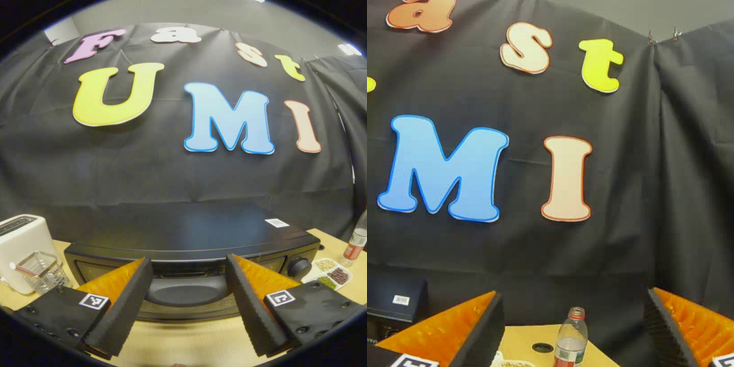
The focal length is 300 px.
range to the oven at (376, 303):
40.4 centimeters
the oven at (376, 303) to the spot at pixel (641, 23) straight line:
152.7 centimeters
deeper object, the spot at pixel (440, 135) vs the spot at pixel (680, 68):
the spot at pixel (680, 68)
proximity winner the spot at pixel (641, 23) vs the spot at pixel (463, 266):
the spot at pixel (463, 266)
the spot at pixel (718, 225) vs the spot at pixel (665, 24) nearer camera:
the spot at pixel (718, 225)
